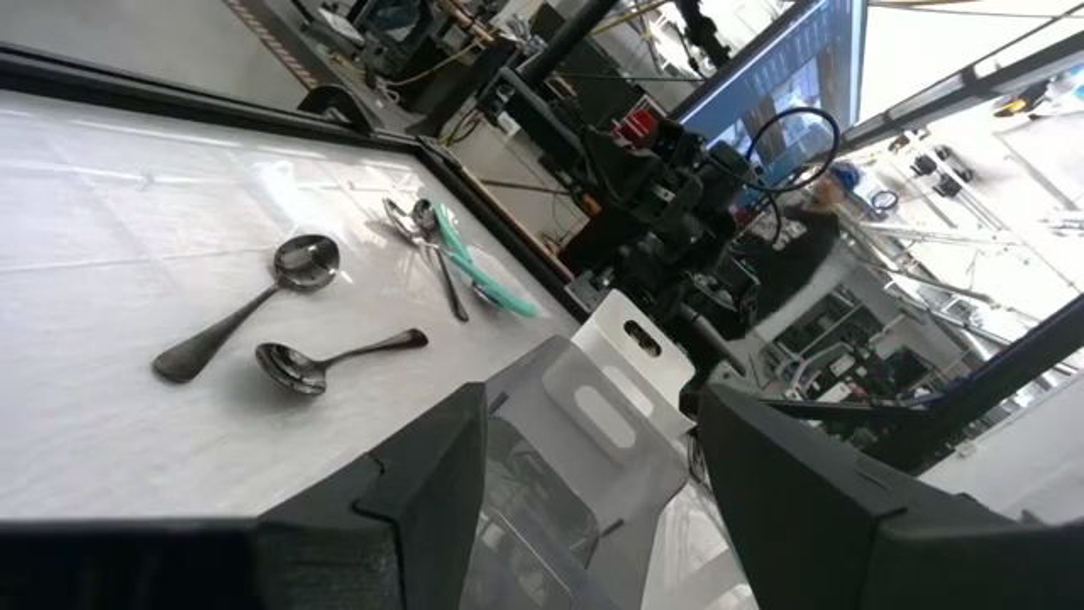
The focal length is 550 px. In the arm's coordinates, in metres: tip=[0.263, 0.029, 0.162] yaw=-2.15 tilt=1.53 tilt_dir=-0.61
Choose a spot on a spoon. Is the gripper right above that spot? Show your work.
Spoon: at (307, 256)
Where the gripper would land: below the image
Error right in the image ≈ -0.092 m
Error up in the image ≈ 0.260 m
Image right, in the arm's axes = (cos(yaw), sin(yaw)) = (cos(-2.15), sin(-2.15)) = (-0.547, -0.837)
Image up, in the arm's axes = (-sin(yaw), cos(yaw)) = (0.837, -0.547)
Move = error right × image right + error up × image up = -0.092 × (-0.547, -0.837) + 0.260 × (0.837, -0.547) = (0.268, -0.065) m
Target = tip + move = (0.263, 0.029) + (0.268, -0.065) = (0.531, -0.036) m
Length of the move = √(0.268² + (-0.065)²) = 0.276 m
Lined up (within 0.02 m)? 0.276 ≥ 0.02, so no
